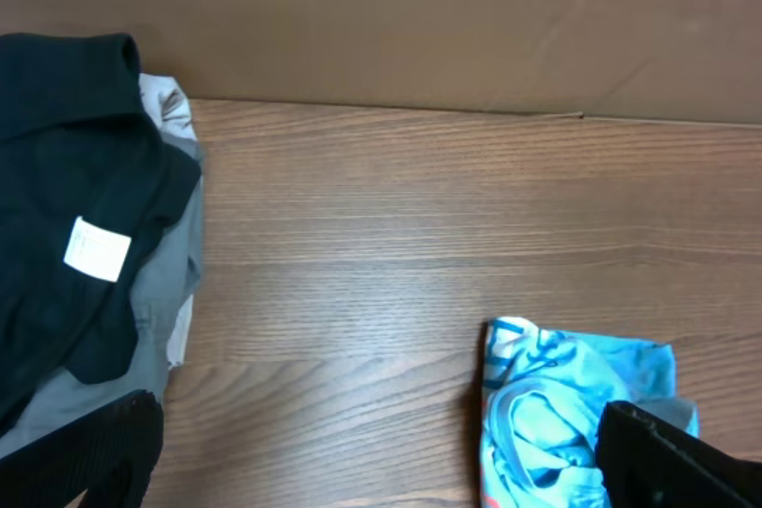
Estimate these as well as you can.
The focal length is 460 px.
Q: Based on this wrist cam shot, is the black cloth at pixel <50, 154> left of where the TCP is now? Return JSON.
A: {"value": true}
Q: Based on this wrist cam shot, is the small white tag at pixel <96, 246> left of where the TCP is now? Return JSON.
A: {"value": true}
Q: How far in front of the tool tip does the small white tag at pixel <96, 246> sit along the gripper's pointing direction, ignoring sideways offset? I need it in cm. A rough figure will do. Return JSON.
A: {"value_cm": 15}
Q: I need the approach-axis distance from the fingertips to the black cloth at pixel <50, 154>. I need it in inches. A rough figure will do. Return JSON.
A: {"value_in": 7}
